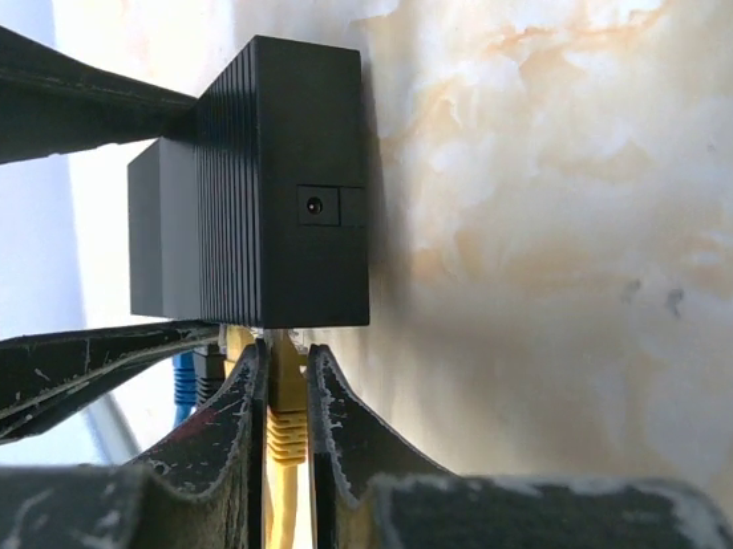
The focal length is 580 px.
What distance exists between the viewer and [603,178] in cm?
9.8

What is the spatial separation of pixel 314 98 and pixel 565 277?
6.7cm

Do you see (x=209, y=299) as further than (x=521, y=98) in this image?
Yes

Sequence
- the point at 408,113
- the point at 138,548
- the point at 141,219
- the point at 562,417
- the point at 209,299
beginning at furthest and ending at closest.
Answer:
the point at 141,219 → the point at 209,299 → the point at 408,113 → the point at 562,417 → the point at 138,548

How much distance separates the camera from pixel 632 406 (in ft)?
0.327

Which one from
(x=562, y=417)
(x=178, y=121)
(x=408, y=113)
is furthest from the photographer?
(x=178, y=121)

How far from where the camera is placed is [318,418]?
94 mm

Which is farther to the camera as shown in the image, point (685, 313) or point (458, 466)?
point (458, 466)

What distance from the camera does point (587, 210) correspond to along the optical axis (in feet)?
0.332

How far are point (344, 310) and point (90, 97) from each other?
0.331ft

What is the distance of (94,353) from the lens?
0.141 m

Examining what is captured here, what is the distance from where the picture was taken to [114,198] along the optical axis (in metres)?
0.381

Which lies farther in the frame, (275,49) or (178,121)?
(178,121)

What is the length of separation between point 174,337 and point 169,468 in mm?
94

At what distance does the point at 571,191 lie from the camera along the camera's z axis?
0.103 m

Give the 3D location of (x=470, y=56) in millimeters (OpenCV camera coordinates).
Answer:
(20, -43, 116)

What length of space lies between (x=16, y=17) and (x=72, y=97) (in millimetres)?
462

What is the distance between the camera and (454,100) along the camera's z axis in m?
0.121

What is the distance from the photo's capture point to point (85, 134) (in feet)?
0.590

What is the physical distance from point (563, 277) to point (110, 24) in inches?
12.89

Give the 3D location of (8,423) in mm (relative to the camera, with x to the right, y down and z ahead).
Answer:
(-98, 41, 147)

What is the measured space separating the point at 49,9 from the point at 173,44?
1.239ft

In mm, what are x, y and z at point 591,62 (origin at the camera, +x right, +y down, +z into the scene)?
(36, -34, 97)
